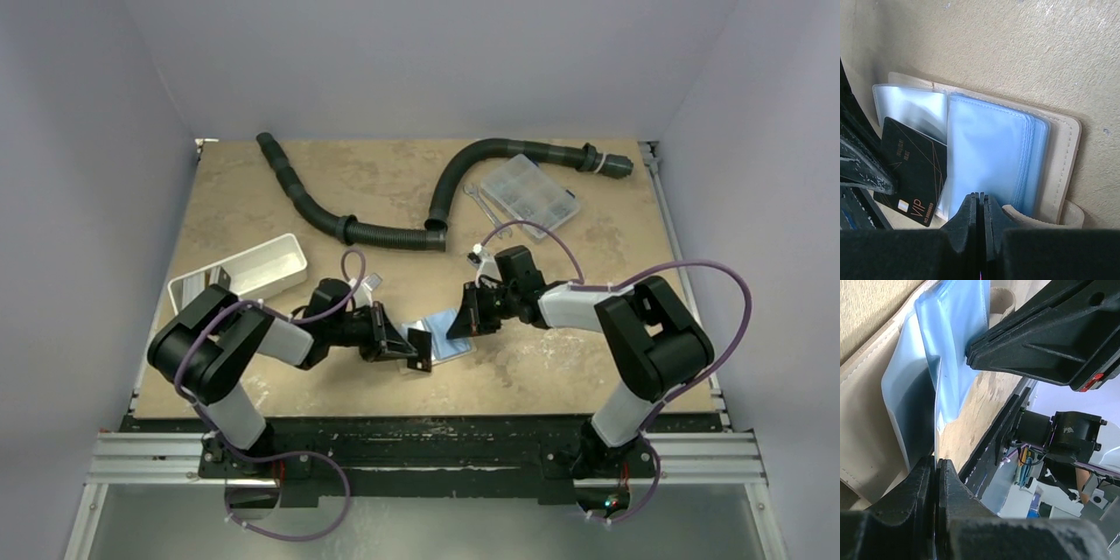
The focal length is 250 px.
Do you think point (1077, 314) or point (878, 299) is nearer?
point (878, 299)

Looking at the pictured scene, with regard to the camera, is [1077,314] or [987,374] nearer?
[1077,314]

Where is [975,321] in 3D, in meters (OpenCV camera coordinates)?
(-0.003, -0.065, 0.166)

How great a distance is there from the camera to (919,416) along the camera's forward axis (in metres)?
0.139

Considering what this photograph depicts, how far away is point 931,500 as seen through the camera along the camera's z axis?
0.357 feet

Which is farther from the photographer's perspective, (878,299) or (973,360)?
(973,360)

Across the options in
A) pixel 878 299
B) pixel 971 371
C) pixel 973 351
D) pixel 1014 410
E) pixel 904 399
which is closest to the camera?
pixel 878 299

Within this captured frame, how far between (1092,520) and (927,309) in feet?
3.357

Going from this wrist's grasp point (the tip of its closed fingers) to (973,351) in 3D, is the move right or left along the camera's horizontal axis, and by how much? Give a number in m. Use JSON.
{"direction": "right", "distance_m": 0.021}

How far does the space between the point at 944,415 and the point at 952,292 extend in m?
0.079

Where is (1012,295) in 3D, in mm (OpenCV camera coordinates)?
(23, -92, 189)

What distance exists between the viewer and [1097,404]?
2.419 feet

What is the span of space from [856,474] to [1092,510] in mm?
1034

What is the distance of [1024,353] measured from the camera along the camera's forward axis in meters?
0.179

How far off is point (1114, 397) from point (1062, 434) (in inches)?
13.59

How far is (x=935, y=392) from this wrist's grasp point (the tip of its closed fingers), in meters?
0.042

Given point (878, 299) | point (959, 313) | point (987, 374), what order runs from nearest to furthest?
point (878, 299), point (959, 313), point (987, 374)

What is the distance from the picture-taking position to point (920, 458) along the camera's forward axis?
133mm

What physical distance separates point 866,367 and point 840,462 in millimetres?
40

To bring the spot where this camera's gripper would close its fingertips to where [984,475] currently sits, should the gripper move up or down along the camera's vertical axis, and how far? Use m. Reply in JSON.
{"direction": "down", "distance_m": 0.064}

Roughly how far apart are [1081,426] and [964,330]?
348 millimetres

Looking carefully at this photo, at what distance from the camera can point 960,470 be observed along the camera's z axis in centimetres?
29.5

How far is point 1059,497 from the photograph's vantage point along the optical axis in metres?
3.425

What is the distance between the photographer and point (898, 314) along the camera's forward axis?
10.6 centimetres

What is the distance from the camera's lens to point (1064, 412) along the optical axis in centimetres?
47.2

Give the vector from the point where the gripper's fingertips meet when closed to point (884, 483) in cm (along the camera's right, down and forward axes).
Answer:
(-2.7, 0.9, -1.4)

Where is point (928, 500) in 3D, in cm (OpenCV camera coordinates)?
(-2.1, 3.2, 9.7)
